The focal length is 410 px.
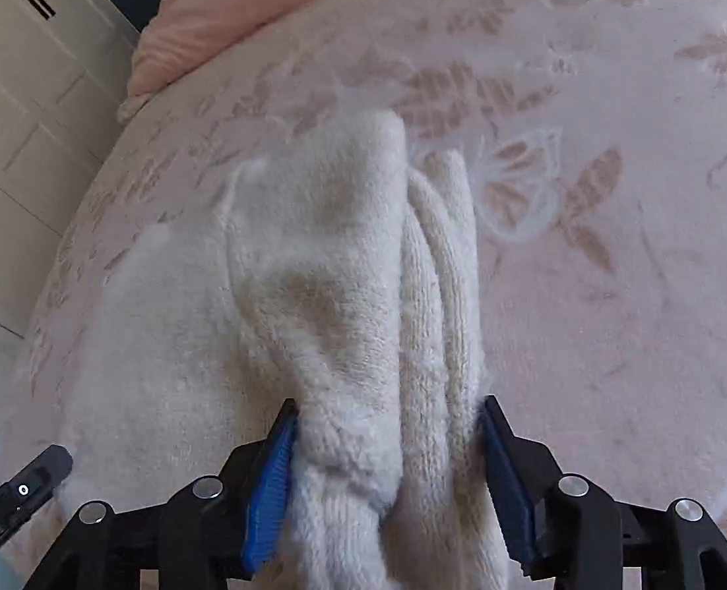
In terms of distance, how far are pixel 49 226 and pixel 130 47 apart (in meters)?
1.098

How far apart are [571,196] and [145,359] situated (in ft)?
0.746

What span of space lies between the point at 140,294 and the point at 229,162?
0.231m

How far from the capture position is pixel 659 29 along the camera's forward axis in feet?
0.718

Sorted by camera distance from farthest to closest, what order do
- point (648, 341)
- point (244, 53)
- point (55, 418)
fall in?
point (244, 53) → point (55, 418) → point (648, 341)

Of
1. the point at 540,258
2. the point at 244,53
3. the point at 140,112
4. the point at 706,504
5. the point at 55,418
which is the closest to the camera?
the point at 706,504

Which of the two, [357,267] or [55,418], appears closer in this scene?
[357,267]

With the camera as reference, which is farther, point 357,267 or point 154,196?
point 154,196

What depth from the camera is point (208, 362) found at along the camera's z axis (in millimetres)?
160

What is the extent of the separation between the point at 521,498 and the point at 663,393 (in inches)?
3.83

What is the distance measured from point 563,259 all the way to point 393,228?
86mm

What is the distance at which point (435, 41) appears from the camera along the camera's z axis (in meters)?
0.338

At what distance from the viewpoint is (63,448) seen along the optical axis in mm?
169

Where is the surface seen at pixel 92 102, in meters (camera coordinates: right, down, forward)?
(-1.164, -0.820, 1.315)

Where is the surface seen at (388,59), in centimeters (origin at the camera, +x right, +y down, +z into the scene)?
(2.1, -23.2, 35.5)

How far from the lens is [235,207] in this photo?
208mm

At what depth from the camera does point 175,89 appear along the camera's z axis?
0.763 metres

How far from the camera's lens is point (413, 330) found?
0.125 meters

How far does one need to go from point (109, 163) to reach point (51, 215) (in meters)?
0.672

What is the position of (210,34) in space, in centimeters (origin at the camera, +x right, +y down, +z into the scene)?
(-34.9, -57.9, 73.2)

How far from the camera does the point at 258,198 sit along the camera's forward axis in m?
0.203

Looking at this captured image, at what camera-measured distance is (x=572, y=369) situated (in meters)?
0.147

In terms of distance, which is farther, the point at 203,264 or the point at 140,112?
the point at 140,112
